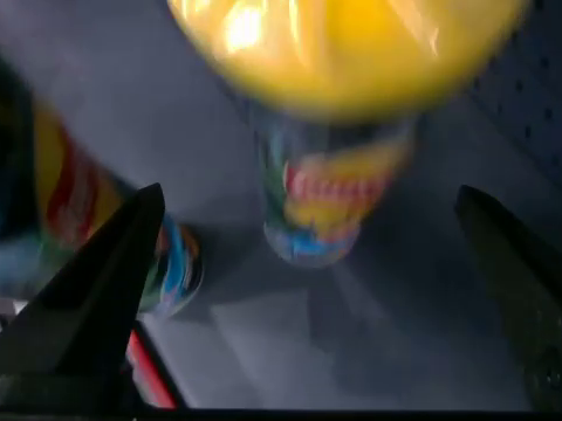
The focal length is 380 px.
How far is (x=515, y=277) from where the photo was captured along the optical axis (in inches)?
3.62

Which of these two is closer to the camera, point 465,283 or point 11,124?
point 11,124

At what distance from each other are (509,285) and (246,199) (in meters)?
0.20

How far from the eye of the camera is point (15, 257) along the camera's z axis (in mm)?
92

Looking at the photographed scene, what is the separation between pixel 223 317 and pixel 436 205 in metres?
0.16

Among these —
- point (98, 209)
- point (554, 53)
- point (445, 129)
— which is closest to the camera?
point (98, 209)

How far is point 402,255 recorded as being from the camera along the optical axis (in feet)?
0.85

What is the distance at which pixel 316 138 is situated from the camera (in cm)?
7.9

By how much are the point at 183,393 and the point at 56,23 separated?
0.32 meters

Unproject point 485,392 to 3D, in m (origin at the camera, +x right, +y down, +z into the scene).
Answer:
(0.123, 0.110, 0.233)

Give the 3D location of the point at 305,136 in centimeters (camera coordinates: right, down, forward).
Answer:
(0.5, -1.5, 8.0)

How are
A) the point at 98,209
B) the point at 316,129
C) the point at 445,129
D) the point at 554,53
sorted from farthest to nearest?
the point at 445,129 > the point at 554,53 > the point at 98,209 > the point at 316,129

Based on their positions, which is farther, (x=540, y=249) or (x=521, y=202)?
(x=521, y=202)

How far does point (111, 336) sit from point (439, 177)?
0.25m

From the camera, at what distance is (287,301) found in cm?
25.2

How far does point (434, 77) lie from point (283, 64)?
2.4cm

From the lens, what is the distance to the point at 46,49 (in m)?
0.32

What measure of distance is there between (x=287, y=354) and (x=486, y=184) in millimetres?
182

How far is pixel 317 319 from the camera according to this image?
24.8 centimetres

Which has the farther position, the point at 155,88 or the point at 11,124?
the point at 155,88

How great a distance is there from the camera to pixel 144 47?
12.64 inches

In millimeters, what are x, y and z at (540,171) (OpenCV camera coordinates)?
(186, -28, 278)

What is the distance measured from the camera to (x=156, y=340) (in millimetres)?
247
